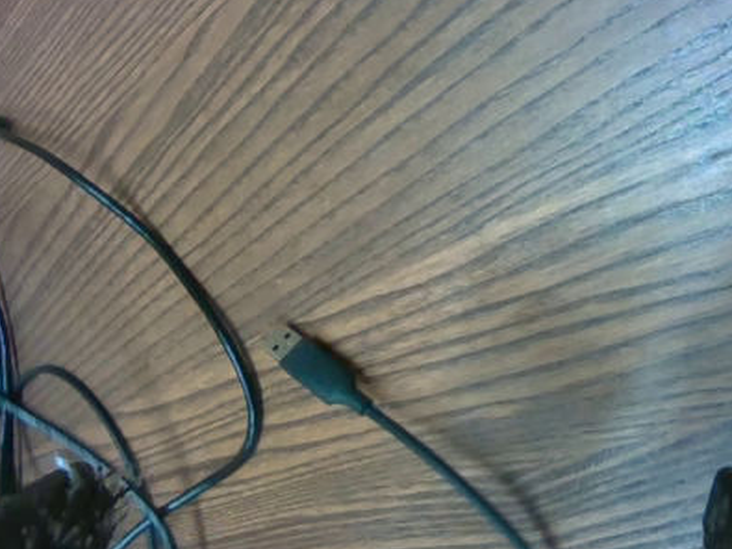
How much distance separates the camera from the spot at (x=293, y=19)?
approximately 20.9 centimetres
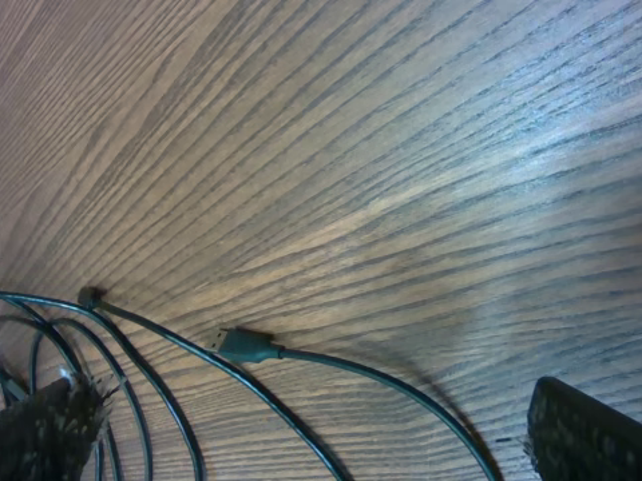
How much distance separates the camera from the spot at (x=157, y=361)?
approximately 27.0 centimetres
